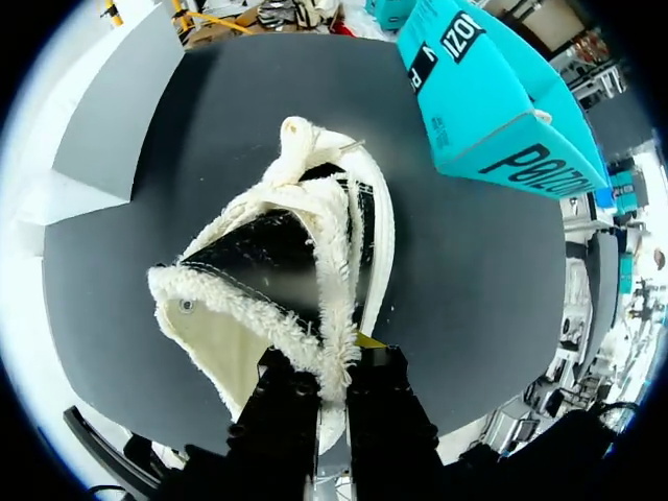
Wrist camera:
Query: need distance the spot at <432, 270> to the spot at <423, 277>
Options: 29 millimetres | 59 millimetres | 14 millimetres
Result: 14 millimetres
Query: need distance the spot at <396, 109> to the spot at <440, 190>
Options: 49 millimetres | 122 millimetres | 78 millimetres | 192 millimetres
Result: 122 millimetres
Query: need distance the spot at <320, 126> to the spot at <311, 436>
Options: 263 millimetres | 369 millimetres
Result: 263 millimetres
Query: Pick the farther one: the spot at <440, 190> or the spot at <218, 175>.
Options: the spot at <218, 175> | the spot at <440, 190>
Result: the spot at <440, 190>
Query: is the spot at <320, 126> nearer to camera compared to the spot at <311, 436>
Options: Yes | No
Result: No
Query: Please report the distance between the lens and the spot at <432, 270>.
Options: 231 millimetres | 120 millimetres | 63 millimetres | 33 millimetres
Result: 231 millimetres
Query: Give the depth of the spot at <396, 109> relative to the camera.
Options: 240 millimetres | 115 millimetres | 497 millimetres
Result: 240 millimetres
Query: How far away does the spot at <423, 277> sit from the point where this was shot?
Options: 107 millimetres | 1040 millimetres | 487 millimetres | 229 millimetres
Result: 229 millimetres
